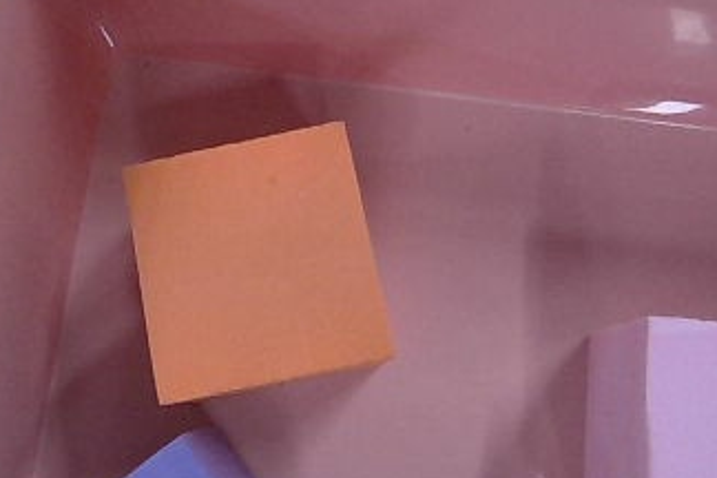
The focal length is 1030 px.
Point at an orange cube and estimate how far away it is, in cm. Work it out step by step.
Pixel: (260, 286)
Edge pixels: (231, 145), (277, 382)
Apparent span = sqrt((277 - 231)**2 + (382 - 145)**2) = 241 px
Physical span ~ 6.3 cm
Distance from the camera = focal length * physical span / apparent span = 1030 * 6.3 / 241 = 26.9 cm
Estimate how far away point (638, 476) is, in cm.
26.0
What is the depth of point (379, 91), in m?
0.338
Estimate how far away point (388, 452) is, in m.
0.313
